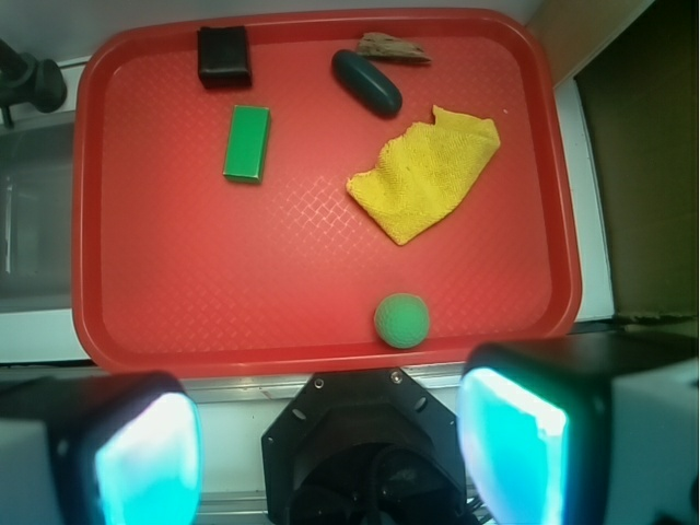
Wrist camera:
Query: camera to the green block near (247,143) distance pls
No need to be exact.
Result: 28 centimetres
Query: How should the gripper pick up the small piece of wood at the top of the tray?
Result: Grip it gently across its narrow width, since it looks like it could splinter or break.
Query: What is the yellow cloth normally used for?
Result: It is normally used for wiping and cleaning surfaces.
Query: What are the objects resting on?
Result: They are resting on a red tray with a raised rim.
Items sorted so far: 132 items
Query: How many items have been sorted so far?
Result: So far, 132 items have been sorted.
